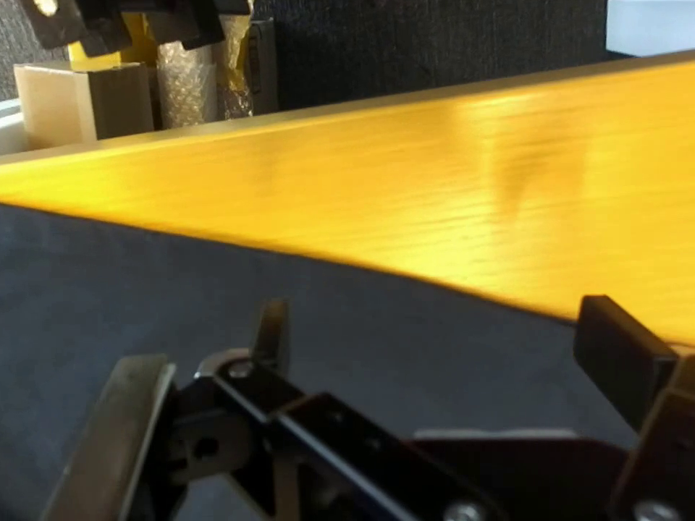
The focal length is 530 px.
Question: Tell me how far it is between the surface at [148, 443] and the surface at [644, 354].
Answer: 11.2cm

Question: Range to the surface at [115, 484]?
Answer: 8.1cm

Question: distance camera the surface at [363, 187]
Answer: 21.3cm

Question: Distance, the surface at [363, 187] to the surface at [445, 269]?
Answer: 5.0cm

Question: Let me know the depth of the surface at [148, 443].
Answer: 9.1cm

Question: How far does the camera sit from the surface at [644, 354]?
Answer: 12.8cm

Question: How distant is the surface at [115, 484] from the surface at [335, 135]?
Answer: 15.2cm

